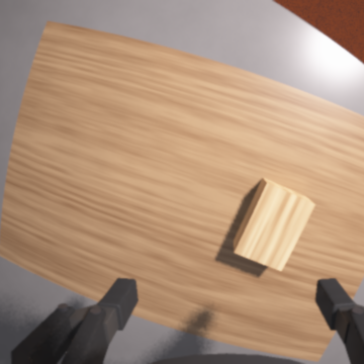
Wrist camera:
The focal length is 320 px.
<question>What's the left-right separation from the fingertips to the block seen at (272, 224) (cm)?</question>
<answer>right by 3.3</answer>
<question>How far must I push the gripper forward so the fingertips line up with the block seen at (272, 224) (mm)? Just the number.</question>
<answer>83</answer>
